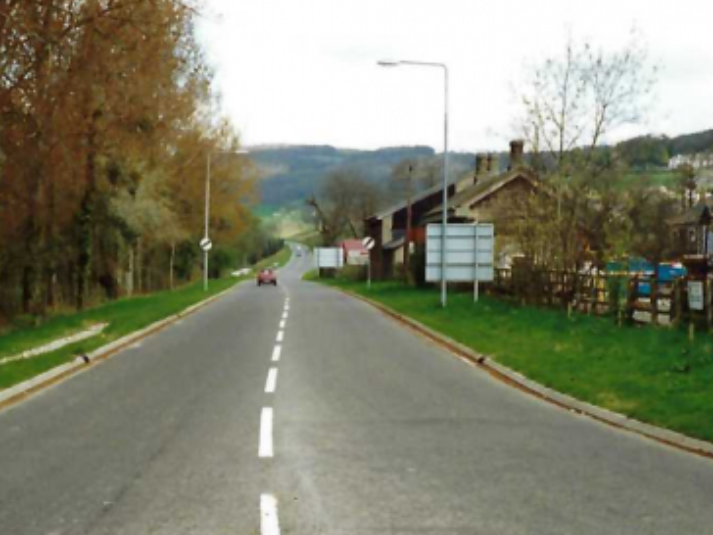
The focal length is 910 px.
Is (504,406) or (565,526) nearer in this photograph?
(565,526)

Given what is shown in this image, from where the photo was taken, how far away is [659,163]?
129 ft

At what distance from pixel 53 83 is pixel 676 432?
60.1 feet

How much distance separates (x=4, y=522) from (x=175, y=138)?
124ft

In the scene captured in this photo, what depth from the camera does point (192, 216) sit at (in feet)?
192

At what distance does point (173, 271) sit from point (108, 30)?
46673mm

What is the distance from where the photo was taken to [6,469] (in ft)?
26.4

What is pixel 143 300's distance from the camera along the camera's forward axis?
4090cm

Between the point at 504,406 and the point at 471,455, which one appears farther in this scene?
the point at 504,406

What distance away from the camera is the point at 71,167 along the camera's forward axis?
29.0m

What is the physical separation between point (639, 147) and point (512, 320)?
982 centimetres

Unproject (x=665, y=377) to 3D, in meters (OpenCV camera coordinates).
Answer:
(4.79, 1.72, 14.47)

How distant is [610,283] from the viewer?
937 inches

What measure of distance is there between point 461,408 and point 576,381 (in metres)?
3.16

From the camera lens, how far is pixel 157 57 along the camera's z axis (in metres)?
27.1

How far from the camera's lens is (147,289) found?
5835cm

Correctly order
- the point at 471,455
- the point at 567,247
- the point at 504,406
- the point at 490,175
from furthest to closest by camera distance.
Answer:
the point at 490,175, the point at 567,247, the point at 504,406, the point at 471,455

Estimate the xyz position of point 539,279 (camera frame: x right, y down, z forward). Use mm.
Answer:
(5891, 395, 29857)

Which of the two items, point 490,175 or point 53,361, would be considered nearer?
point 53,361

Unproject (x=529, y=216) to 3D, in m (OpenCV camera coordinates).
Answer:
(6.05, -1.77, 32.47)

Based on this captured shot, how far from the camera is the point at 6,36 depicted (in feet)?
62.5

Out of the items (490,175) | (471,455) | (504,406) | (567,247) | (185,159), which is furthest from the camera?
(490,175)

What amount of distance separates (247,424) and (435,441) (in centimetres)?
229
